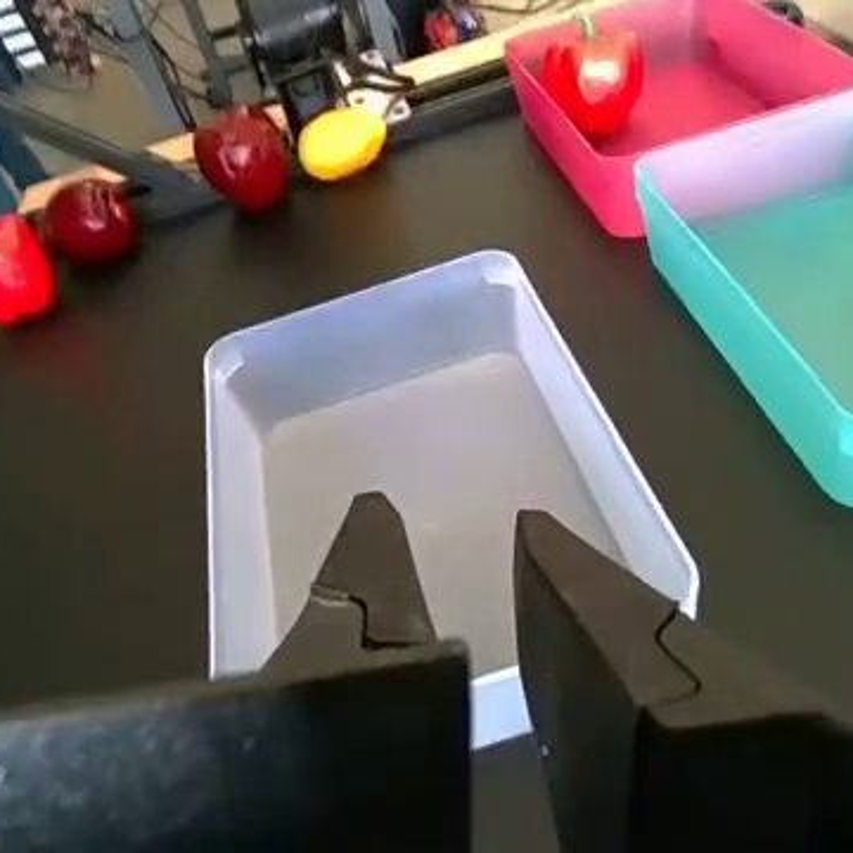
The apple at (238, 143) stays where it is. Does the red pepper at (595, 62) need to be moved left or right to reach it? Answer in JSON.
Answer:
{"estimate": "left"}
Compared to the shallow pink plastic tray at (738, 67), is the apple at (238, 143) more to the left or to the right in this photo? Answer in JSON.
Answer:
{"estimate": "left"}
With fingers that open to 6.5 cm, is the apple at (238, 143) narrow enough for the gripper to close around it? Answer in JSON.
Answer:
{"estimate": false}
